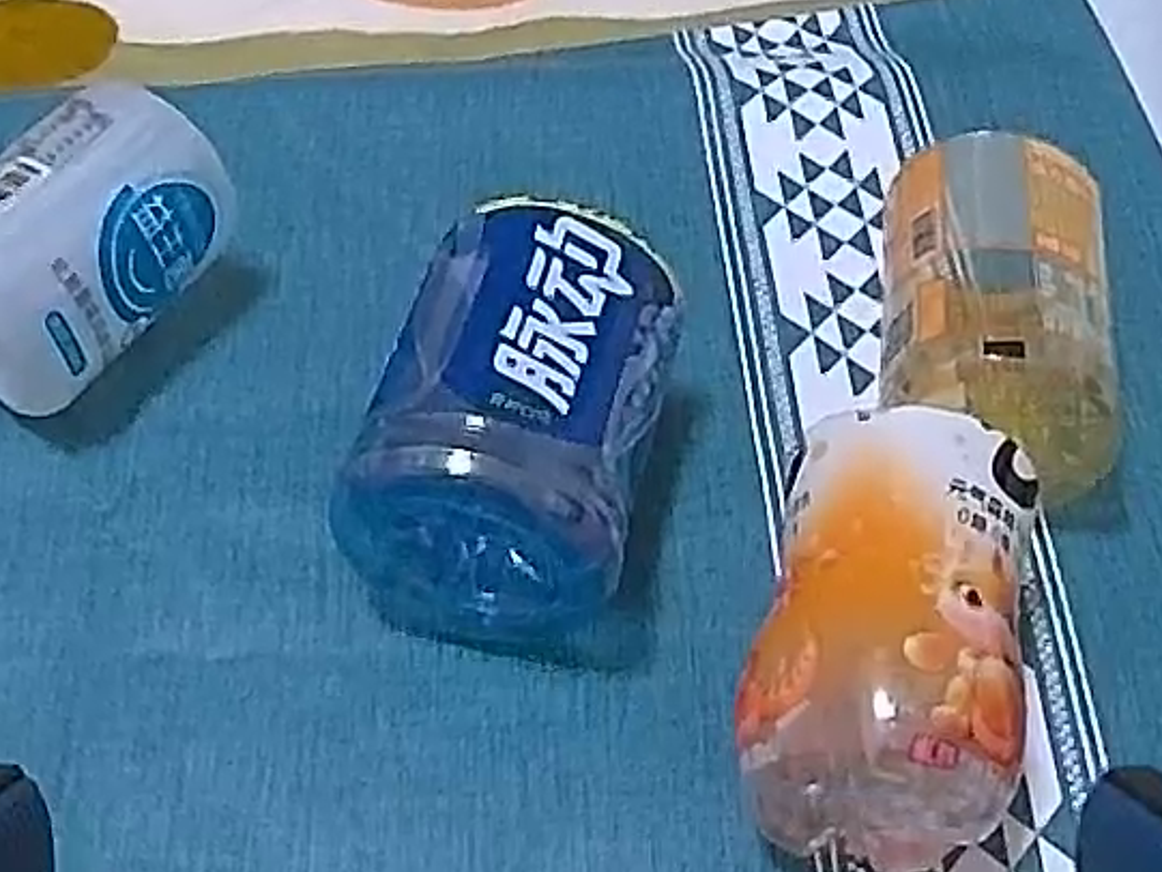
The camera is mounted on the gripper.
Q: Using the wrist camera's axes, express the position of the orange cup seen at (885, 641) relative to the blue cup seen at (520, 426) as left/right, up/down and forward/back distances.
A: Right: 7.0 centimetres, down: 4.1 centimetres and back: 3.5 centimetres
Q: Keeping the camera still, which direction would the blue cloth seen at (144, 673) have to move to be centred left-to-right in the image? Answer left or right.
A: Right
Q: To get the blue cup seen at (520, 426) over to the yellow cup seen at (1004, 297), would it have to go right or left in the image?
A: Right
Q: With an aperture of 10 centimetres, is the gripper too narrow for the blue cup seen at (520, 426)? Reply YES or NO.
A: NO
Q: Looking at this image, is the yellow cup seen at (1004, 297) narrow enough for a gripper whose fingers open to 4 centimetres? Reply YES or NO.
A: NO
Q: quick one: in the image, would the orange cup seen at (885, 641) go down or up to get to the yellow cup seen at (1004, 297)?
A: Up
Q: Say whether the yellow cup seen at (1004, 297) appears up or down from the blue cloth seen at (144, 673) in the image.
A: Up
